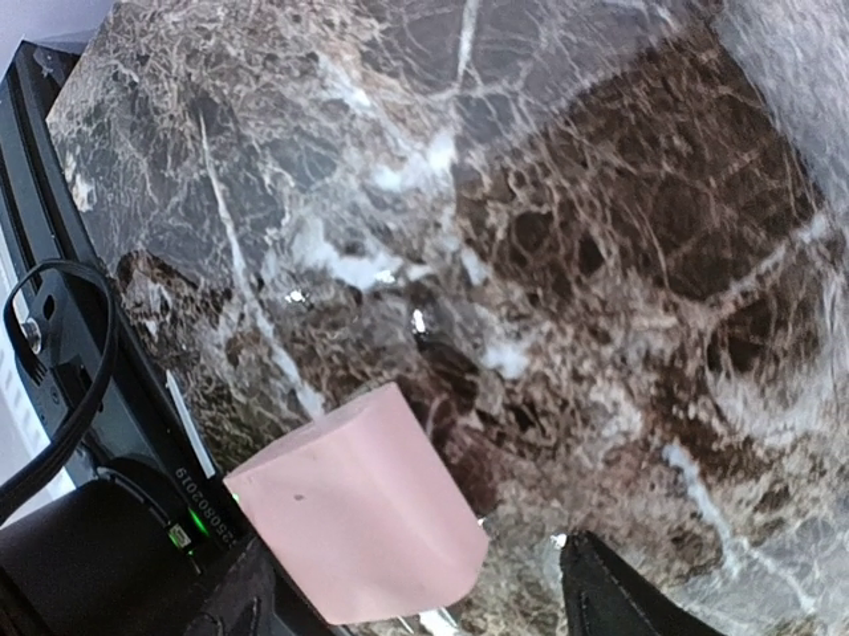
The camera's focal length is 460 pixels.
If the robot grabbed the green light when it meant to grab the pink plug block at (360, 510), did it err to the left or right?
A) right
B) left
B

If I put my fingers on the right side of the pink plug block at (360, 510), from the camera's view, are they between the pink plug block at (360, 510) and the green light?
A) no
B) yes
A

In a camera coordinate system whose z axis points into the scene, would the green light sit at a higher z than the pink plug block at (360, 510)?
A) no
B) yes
B

